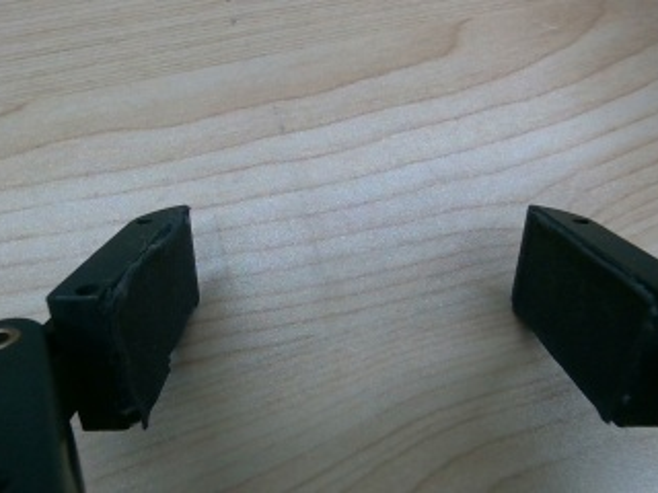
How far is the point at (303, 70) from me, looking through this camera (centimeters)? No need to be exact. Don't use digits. fourteen centimetres
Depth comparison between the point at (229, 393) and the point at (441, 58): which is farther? the point at (441, 58)
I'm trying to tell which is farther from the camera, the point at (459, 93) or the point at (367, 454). the point at (459, 93)
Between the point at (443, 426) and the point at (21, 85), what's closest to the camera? the point at (443, 426)
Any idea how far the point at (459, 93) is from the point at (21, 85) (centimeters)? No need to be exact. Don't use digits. thirteen centimetres
